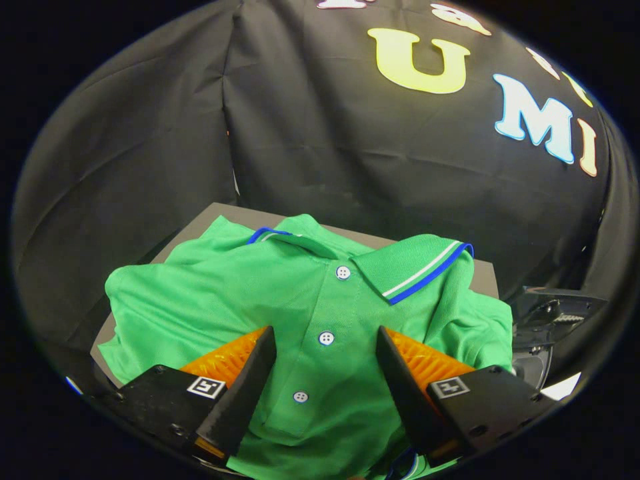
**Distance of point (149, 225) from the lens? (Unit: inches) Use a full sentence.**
The z-distance from the camera to point (149, 225) is 18.2 in.

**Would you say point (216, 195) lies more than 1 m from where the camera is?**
No

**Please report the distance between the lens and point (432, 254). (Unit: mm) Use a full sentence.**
Point (432, 254) lies at roughly 148 mm from the camera.

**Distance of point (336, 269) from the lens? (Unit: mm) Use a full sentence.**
Seen from the camera, point (336, 269) lies at a depth of 158 mm.

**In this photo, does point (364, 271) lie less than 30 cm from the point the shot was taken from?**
Yes

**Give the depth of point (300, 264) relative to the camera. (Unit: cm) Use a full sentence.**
Seen from the camera, point (300, 264) lies at a depth of 16.2 cm.

